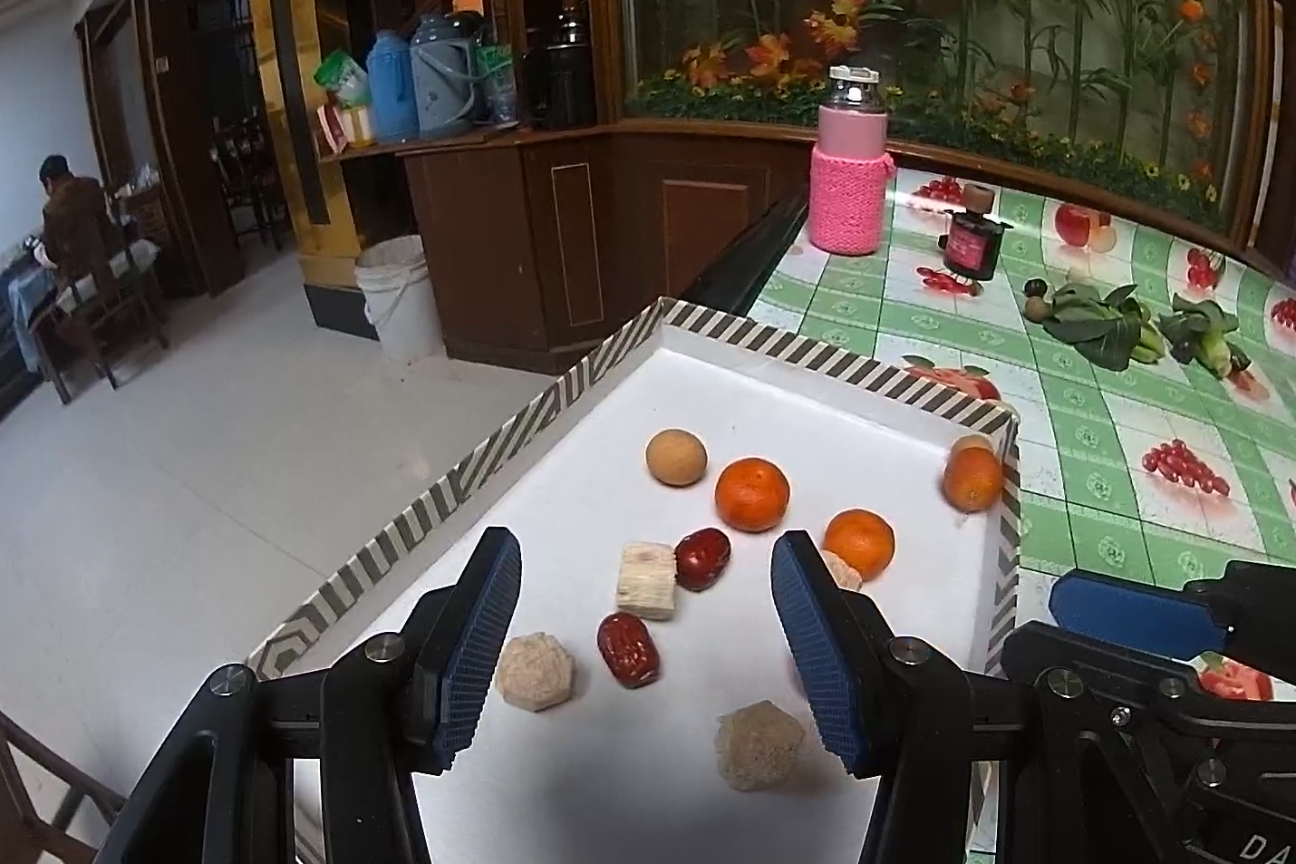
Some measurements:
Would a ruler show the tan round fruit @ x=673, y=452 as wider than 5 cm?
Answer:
No
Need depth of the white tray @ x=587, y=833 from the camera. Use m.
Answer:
0.140 m
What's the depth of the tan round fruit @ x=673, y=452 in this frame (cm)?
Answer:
25.2 cm
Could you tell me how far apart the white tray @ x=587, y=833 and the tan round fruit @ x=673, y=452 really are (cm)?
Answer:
16.4 cm
